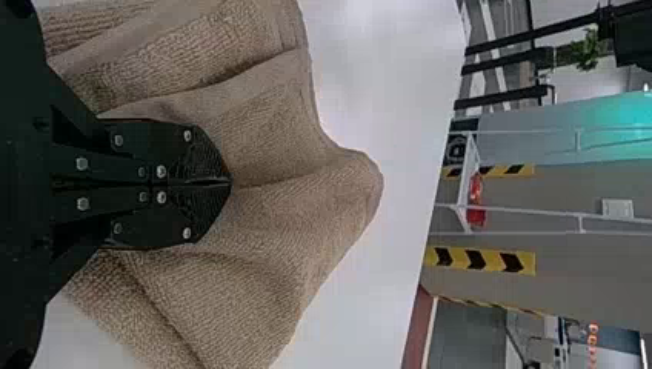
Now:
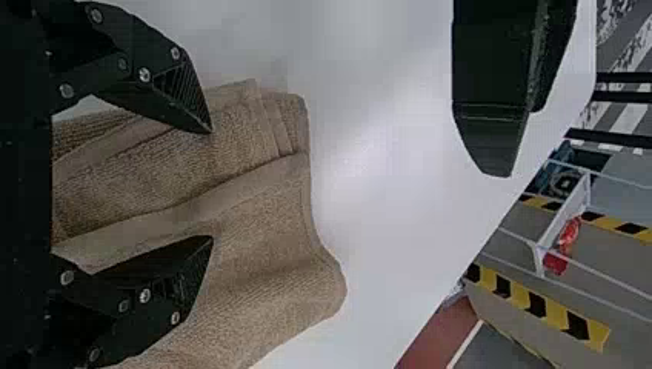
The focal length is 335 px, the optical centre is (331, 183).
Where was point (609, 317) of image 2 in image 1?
[530, 243]
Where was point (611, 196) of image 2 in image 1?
[492, 148]
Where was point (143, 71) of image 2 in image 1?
out of view
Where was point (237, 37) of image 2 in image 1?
out of view
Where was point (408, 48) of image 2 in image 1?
out of view
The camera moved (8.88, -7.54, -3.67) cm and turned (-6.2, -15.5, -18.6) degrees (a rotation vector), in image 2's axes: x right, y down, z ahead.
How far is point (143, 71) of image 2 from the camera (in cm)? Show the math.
Match in image 1: out of view, so can't triangulate
Depth by eye ~ 13.6 cm
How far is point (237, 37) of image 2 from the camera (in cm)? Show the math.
Match in image 1: out of view, so can't triangulate
Depth by eye ~ 22.7 cm
